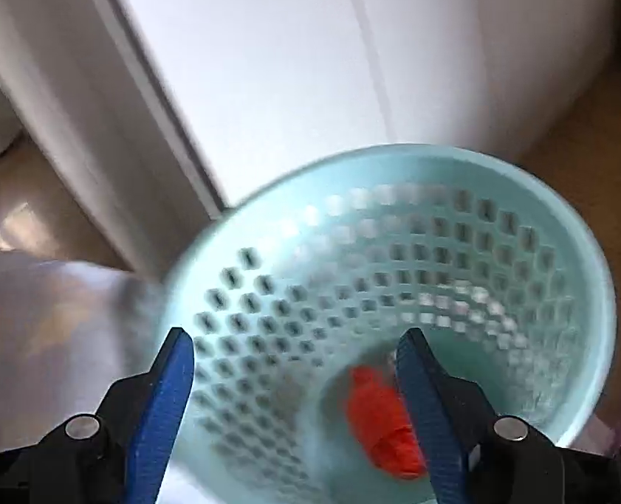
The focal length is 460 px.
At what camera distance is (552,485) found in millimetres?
67

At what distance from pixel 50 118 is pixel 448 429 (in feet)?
3.719

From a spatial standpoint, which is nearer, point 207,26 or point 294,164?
point 207,26

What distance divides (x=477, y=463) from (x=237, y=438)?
0.229m

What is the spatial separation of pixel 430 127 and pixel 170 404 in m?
0.919

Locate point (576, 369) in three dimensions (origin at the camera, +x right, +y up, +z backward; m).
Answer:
(0.125, -0.056, -0.183)

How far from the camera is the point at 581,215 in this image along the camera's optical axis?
107.5cm

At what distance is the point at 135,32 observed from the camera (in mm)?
467

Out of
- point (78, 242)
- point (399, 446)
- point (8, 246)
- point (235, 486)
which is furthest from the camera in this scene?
point (8, 246)

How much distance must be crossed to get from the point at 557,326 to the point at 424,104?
0.715 metres

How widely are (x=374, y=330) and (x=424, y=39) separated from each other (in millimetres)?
623

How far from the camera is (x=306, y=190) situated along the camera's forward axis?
34.2 cm

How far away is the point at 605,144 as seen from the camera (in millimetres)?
1210

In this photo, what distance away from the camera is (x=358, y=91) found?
0.745 m

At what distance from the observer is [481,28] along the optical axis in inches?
34.98

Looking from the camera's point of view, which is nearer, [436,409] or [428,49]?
[436,409]

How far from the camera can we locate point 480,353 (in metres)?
0.376

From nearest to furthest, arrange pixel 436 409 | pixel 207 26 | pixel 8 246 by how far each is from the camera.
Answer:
pixel 436 409 → pixel 207 26 → pixel 8 246

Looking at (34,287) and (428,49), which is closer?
(34,287)

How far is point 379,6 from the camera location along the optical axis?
0.690 metres

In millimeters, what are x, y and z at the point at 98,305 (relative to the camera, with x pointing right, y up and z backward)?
(-159, -42, -314)

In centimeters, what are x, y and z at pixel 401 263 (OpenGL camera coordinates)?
(7.9, -1.1, -39.2)

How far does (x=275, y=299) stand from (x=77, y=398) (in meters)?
0.178
